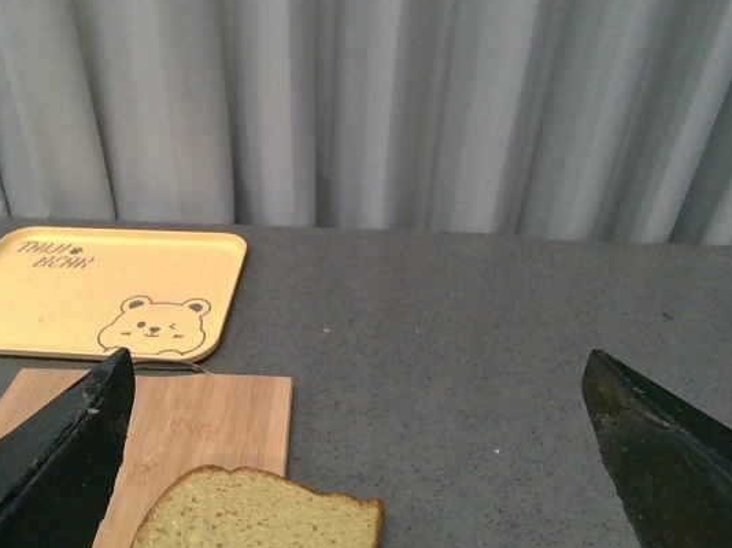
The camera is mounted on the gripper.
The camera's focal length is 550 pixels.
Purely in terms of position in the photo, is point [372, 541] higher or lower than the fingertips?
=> lower
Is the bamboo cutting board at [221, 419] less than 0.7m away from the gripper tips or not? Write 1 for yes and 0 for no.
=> 1
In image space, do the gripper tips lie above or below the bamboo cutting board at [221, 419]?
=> above
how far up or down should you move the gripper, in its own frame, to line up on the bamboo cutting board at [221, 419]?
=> down 0.265m
